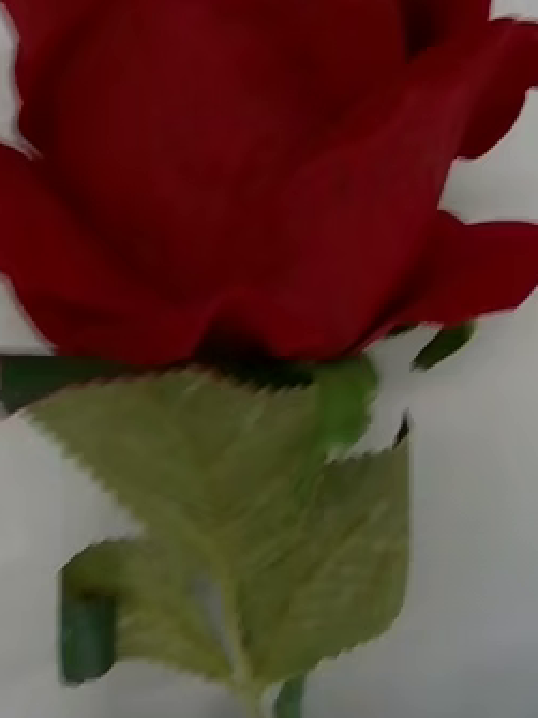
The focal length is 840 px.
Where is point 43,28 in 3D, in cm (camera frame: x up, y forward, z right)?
(5.6, 14.0, -3.8)

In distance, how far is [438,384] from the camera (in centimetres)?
17.5

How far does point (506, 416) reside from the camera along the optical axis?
0.179m

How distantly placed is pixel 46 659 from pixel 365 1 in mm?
138

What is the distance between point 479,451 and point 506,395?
0.043ft

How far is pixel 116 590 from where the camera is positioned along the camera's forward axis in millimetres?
157

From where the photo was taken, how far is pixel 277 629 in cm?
14.9

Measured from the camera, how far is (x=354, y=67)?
0.142 metres

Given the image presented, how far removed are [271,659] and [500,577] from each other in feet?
0.204

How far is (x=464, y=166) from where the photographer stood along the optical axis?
0.167m

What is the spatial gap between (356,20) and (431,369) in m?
0.070

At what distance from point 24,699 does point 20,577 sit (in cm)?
2.7

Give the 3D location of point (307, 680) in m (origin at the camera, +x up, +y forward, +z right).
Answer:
(-0.070, 0.182, 0.008)

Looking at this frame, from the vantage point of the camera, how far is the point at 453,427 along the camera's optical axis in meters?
0.177

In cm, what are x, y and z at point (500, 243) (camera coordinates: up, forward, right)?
(2.3, 16.5, 4.5)

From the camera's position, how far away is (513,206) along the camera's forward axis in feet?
0.559

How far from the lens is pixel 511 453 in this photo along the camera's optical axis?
18.1 cm
